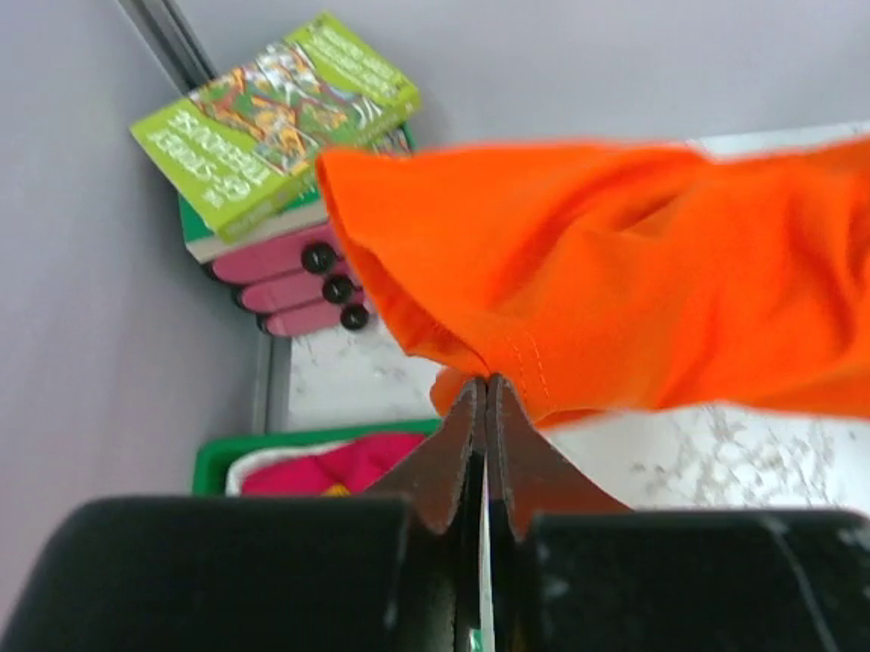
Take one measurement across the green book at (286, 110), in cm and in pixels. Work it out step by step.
Physical span ≈ 19.4 cm
Endpoints: (177, 189), (371, 49)
Apparent span = √((371 - 177)² + (189 - 49)²) = 239 px
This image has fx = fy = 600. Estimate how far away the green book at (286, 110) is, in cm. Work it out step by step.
Depth = focal length × physical span / apparent span = 600 × 19.4 / 239 = 48.7 cm
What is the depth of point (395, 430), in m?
0.529
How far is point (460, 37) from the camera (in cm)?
57.4
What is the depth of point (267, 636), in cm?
3.0
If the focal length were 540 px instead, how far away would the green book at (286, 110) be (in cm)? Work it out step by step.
Depth = focal length × physical span / apparent span = 540 × 19.4 / 239 = 43.8 cm
